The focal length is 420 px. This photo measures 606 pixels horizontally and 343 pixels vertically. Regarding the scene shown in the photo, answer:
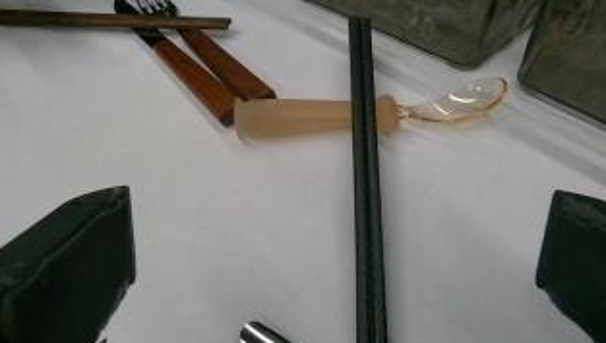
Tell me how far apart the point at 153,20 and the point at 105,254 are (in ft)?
0.849

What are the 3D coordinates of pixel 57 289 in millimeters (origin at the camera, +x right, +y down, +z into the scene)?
(-36, 17, 60)

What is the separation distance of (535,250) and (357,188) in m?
0.069

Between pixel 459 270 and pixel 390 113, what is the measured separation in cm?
8.1

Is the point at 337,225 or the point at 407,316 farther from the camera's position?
the point at 337,225

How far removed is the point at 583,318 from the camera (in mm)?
81

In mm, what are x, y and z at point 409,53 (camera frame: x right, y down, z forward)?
(62, -69, 247)

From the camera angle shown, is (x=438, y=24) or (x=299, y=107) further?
(x=438, y=24)

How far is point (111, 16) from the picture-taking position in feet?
0.996

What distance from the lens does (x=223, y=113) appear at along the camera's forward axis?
217mm

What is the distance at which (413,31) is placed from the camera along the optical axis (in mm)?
241

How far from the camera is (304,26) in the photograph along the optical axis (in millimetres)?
282

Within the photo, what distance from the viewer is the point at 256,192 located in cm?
18.9

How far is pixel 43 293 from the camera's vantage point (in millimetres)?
58

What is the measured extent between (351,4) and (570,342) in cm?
21.6

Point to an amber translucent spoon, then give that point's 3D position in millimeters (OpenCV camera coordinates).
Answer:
(318,117), at (7, -26, 204)

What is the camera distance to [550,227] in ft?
0.282

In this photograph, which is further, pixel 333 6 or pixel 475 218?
pixel 333 6
